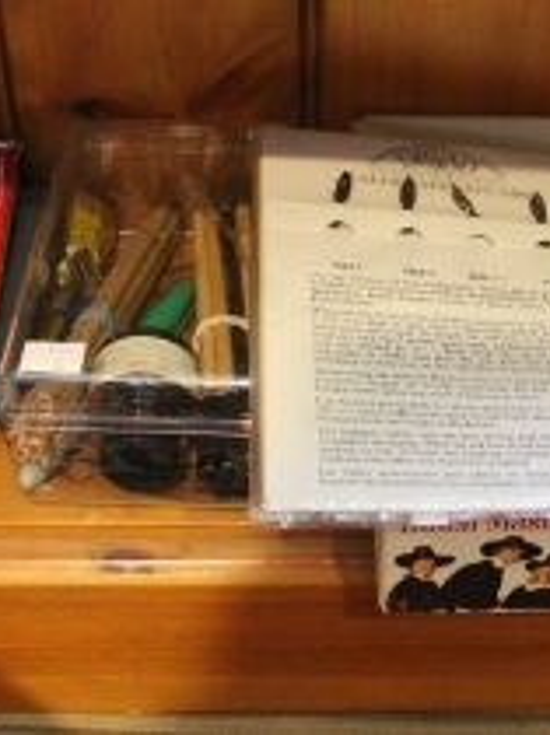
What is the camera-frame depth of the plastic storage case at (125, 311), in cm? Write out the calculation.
Edge pixels: (133, 119), (121, 489)
Actual span across the line of sight ≈ 19.9 cm
Apparent span = sqrt((133 - 121)^2 + (489 - 119)^2) = 370 px
Focal length ≈ 1530 px
Depth = focal length * actual span / apparent span = 1530 * 19.9 / 370 = 82.3 cm
